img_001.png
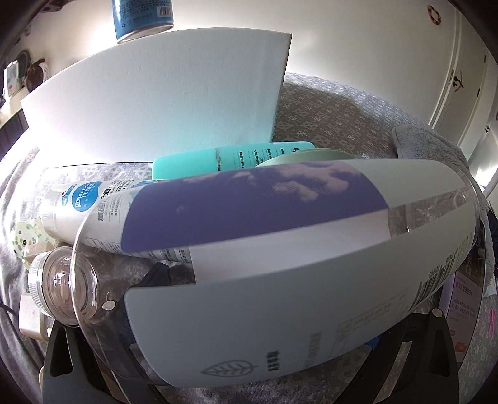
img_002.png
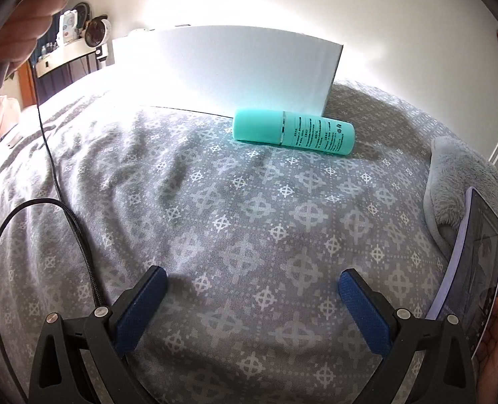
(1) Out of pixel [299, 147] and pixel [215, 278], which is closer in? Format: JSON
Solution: {"value": "pixel [215, 278]"}
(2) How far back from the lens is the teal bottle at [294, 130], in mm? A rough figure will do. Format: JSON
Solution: {"value_mm": 175}
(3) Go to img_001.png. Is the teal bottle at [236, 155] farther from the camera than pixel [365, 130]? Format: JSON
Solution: {"value": false}
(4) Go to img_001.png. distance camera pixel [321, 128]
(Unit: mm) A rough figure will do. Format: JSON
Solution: {"value_mm": 235}
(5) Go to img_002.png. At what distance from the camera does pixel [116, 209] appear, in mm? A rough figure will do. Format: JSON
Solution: {"value_mm": 139}
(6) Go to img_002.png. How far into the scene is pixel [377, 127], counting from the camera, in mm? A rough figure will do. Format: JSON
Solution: {"value_mm": 252}
